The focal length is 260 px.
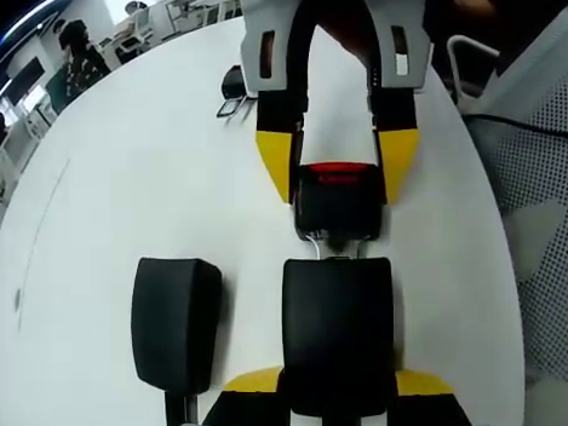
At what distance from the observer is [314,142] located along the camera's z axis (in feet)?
0.63

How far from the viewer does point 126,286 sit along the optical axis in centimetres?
16.7

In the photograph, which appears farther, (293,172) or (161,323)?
(293,172)

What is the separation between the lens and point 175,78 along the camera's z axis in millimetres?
336

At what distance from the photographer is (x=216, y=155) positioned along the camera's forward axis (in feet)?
0.69

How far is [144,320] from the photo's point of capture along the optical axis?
0.386 feet

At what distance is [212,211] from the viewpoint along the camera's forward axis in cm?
18.0

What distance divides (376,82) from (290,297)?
0.11 m

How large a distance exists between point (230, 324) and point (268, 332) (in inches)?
0.92

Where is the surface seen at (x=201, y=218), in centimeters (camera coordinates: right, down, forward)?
(-6.0, 0.3, 17.9)

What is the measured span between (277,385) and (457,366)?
97 mm

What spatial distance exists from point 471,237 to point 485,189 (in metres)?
0.05

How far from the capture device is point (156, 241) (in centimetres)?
17.9

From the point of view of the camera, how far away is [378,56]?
0.351ft

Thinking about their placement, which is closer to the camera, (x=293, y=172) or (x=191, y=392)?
(x=191, y=392)

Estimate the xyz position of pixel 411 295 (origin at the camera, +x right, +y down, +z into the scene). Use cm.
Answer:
(6.9, 4.5, 12.2)

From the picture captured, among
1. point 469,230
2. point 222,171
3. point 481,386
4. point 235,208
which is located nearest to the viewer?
point 481,386

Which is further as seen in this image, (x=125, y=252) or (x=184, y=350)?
(x=125, y=252)

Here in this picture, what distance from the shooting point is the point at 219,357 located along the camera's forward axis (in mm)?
128

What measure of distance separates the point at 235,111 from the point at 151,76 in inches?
11.82

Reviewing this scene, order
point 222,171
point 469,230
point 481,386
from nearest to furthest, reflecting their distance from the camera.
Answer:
1. point 481,386
2. point 469,230
3. point 222,171

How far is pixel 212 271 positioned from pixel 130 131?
10.41 inches

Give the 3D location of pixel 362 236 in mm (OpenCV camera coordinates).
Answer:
(43, 13, 134)
